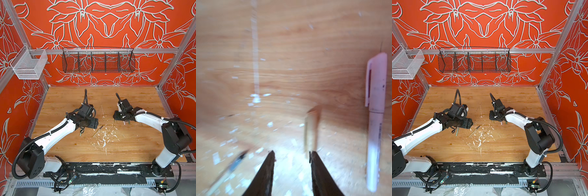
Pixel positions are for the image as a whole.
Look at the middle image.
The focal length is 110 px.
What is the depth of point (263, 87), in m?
0.176
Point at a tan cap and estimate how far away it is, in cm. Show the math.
Position in the image: (310, 134)
Edges: (307, 158), (314, 106)
Span in pixels = sqrt((314 - 307)**2 + (158 - 106)**2) = 52 px
Actual span ~ 6.9 cm
Distance from the camera = focal length * actual span / span in pixels = 110 * 6.9 / 52 = 14.6 cm
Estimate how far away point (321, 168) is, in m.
0.073
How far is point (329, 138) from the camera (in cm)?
14.2
